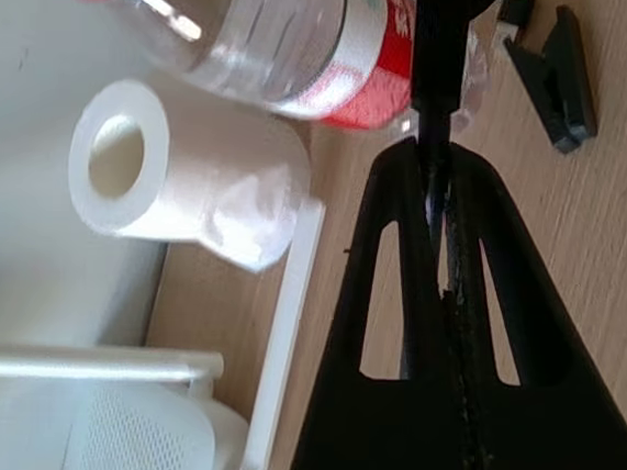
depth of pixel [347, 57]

10.4 in.

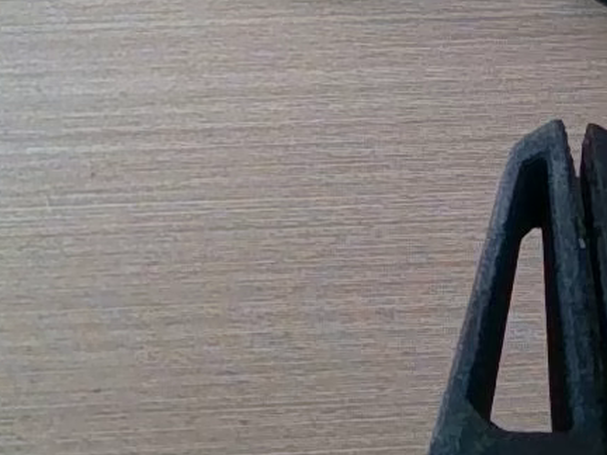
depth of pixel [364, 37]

10.3 in.

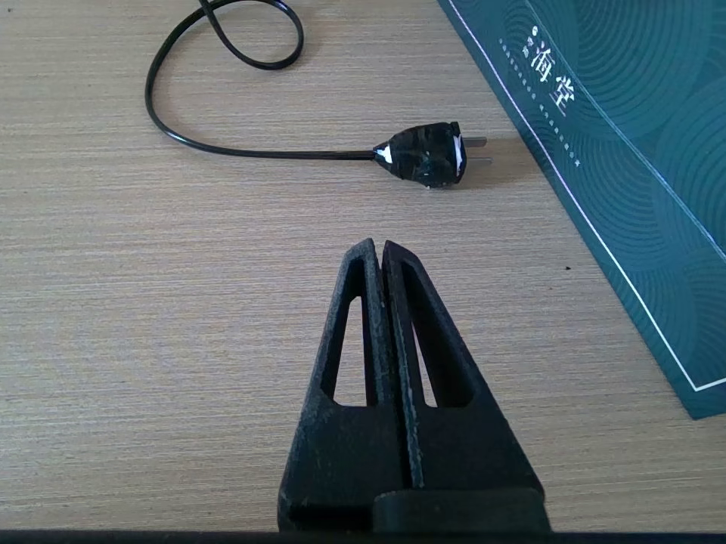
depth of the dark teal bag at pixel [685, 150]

8.2 in.

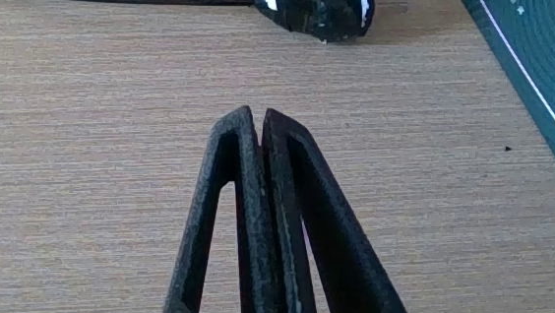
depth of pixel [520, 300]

9.5 in.

